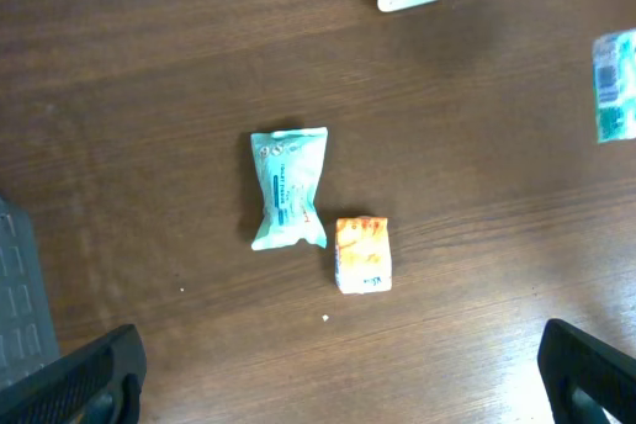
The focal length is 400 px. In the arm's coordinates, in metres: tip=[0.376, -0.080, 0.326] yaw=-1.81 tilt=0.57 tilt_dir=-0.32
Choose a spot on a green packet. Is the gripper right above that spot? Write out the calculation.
Green packet: pixel (632, 52)
Going straight down, the gripper lands at: (327, 269)
Error right in the image ≈ 0.214 m
Error up in the image ≈ 0.164 m
Image right, in the arm's axes = (cos(yaw), sin(yaw)) = (cos(-1.81), sin(-1.81)) = (-0.237, -0.972)
Image up, in the arm's axes = (-sin(yaw), cos(yaw)) = (0.972, -0.237)
Move = error right · image right + error up · image up = 0.214 · (-0.237, -0.972) + 0.164 · (0.972, -0.237) = (0.109, -0.247) m
Target = tip + move = (0.376, -0.080) + (0.109, -0.247) = (0.485, -0.327) m
Length of the move = √(0.109² + (-0.247)²) = 0.270 m
Lined up (within 0.02 m)? 0.270 ≥ 0.02, so no
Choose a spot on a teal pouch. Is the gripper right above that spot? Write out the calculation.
Teal pouch: pixel (287, 150)
Going straight down, the gripper lands at: (327, 269)
Error right in the image ≈ -0.041 m
Error up in the image ≈ 0.117 m
Image right, in the arm's axes = (cos(yaw), sin(yaw)) = (cos(-1.81), sin(-1.81)) = (-0.237, -0.972)
Image up, in the arm's axes = (-sin(yaw), cos(yaw)) = (0.972, -0.237)
Move = error right · image right + error up · image up = -0.041 · (-0.237, -0.972) + 0.117 · (0.972, -0.237) = (0.123, 0.012) m
Target = tip + move = (0.376, -0.080) + (0.123, 0.012) = (0.499, -0.068) m
Length of the move = √(0.123² + 0.012²) = 0.124 m
Lined up (within 0.02 m)? 0.124 ≥ 0.02, so no
